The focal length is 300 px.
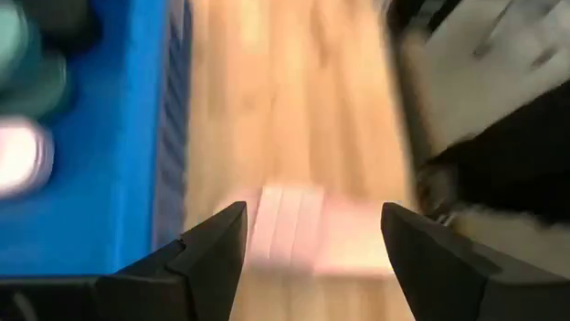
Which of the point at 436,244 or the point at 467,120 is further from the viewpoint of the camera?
the point at 467,120

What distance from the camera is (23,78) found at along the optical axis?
30.5 centimetres

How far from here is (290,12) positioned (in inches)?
18.75

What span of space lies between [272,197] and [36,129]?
269 millimetres

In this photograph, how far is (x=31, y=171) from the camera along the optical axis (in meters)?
0.306

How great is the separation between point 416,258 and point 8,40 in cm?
39.2

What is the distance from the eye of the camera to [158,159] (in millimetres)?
182

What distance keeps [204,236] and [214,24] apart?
17.60 inches

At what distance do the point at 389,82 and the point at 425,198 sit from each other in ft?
0.608

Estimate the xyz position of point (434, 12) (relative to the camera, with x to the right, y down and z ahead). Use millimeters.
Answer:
(306, -303, 600)

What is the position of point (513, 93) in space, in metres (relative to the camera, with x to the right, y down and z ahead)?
(1.266, -0.369, 1.607)

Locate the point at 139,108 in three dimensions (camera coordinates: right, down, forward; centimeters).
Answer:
(-9.0, -3.2, 18.3)

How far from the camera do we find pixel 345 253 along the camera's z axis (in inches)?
13.98

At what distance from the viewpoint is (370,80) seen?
1.504 ft

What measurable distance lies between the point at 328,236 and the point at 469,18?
1.944 metres

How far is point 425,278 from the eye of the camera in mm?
78

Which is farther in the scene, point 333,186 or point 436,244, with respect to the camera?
point 333,186

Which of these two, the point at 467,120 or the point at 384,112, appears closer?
the point at 384,112

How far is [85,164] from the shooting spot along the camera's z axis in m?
0.351

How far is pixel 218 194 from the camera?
0.379 metres

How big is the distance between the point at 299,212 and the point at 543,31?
2.261 m

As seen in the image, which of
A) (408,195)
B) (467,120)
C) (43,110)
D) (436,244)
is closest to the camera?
(436,244)

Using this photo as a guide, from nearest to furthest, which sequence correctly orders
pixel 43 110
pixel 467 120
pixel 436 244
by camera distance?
pixel 436 244, pixel 43 110, pixel 467 120
